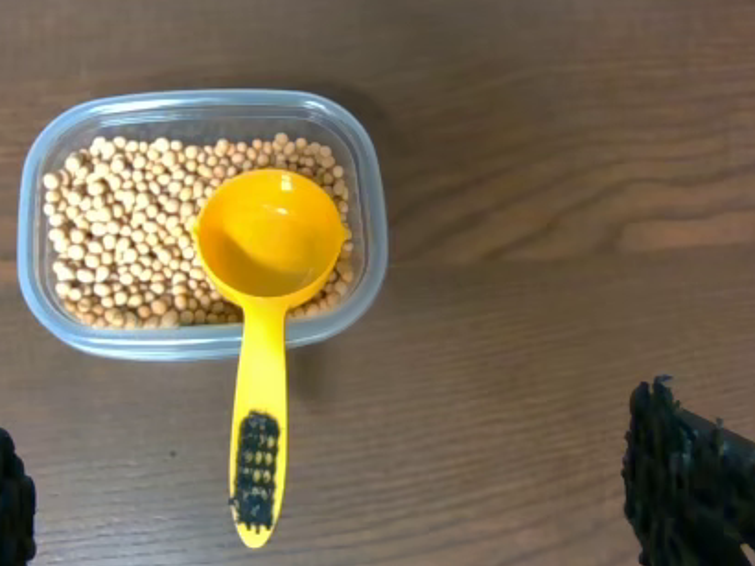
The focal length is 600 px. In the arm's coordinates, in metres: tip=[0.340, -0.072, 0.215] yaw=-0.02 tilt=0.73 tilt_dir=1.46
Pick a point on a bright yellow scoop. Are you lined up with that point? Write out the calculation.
Bright yellow scoop: at (267, 233)
Where the gripper would land, going straight down: (277, 457)
Error right in the image ≈ -0.006 m
Error up in the image ≈ 0.098 m
Image right, in the arm's axes = (cos(yaw), sin(yaw)) = (cos(-0.02), sin(-0.02)) = (1.000, -0.020)
Image up, in the arm's axes = (-sin(yaw), cos(yaw)) = (0.020, 1.000)
Move = error right * image right + error up * image up = -0.006 * (1.000, -0.020) + 0.098 * (0.020, 1.000) = (-0.004, 0.098) m
Target = tip + move = (0.340, -0.072) + (-0.004, 0.098) = (0.336, 0.026) m
Length of the move = sqrt((-0.004)^2 + 0.098^2) = 0.098 m
Lined up (within 0.02 m)? 0.098 >= 0.02, so no
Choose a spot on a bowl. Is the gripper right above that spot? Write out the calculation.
Bowl: at (207, 115)
Where the gripper would land, going straight down: (277, 457)
Error right in the image ≈ -0.036 m
Error up in the image ≈ 0.153 m
Image right, in the arm's axes = (cos(yaw), sin(yaw)) = (cos(-0.02), sin(-0.02)) = (1.000, -0.020)
Image up, in the arm's axes = (-sin(yaw), cos(yaw)) = (0.020, 1.000)
Move = error right * image right + error up * image up = -0.036 * (1.000, -0.020) + 0.153 * (0.020, 1.000) = (-0.033, 0.154) m
Target = tip + move = (0.340, -0.072) + (-0.033, 0.154) = (0.307, 0.082) m
Length of the move = sqrt((-0.033)^2 + 0.154^2) = 0.157 m
Lined up (within 0.02 m)? 0.157 >= 0.02, so no
